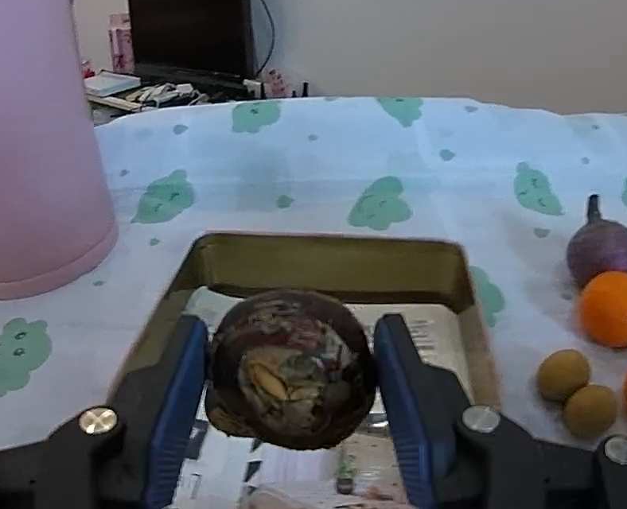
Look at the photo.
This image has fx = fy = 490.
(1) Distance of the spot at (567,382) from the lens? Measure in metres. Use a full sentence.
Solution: Seen from the camera, the spot at (567,382) lies at a depth of 0.206 metres.
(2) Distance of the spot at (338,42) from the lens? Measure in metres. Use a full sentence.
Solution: Seen from the camera, the spot at (338,42) lies at a depth of 1.561 metres.
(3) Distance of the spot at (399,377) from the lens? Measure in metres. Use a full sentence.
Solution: Seen from the camera, the spot at (399,377) lies at a depth of 0.096 metres.
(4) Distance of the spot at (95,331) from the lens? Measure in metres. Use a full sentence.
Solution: Seen from the camera, the spot at (95,331) lies at a depth of 0.259 metres.
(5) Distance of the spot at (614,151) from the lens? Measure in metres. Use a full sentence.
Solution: Seen from the camera, the spot at (614,151) lies at a depth of 0.407 metres.
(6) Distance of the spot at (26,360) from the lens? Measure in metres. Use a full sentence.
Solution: Seen from the camera, the spot at (26,360) lies at a depth of 0.233 metres.
